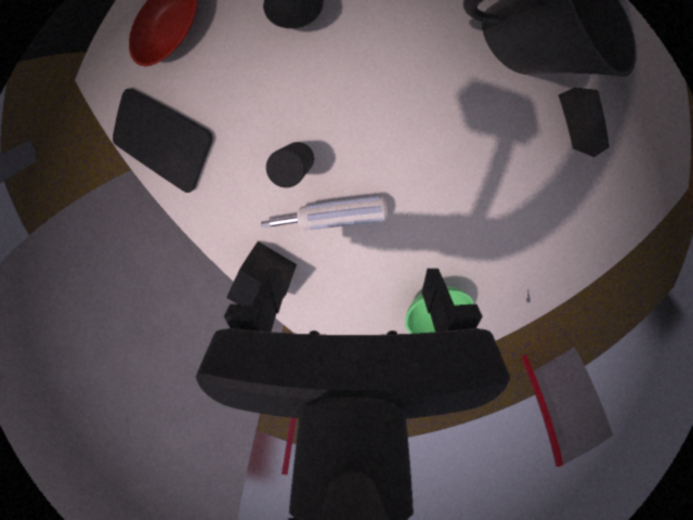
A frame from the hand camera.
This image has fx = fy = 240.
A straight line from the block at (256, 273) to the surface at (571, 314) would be 2.573 metres long.
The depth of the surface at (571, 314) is 1.481 metres.
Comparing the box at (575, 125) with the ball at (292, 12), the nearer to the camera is the ball.
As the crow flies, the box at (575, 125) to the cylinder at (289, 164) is 0.267 metres.
